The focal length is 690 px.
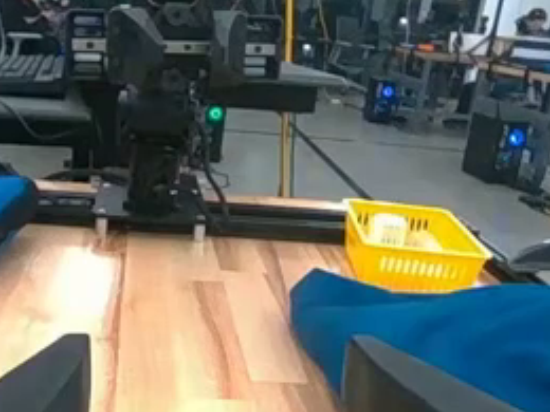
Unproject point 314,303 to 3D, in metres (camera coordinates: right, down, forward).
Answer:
(0.029, 0.078, 0.558)

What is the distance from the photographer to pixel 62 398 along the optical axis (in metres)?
0.08

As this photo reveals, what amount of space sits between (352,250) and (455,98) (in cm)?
512.7

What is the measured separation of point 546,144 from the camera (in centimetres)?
481.7

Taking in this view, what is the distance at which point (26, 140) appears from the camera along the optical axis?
3.392 ft

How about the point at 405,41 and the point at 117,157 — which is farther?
the point at 405,41

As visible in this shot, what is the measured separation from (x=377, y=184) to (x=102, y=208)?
13.277 feet

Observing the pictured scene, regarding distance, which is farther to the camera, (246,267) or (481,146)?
(481,146)

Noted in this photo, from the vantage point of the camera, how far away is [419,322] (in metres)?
0.49

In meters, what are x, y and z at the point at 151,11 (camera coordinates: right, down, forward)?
(-0.112, -0.175, 0.614)

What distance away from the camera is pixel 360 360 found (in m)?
0.10

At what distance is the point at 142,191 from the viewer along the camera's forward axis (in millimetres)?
741

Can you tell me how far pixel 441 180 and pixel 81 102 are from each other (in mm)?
4133

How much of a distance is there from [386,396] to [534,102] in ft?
17.59

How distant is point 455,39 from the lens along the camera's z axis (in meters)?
5.30

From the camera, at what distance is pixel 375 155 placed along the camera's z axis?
533.3cm

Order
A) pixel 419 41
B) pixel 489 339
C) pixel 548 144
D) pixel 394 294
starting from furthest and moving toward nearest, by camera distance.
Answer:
1. pixel 419 41
2. pixel 548 144
3. pixel 394 294
4. pixel 489 339

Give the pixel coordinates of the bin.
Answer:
(413, 239)
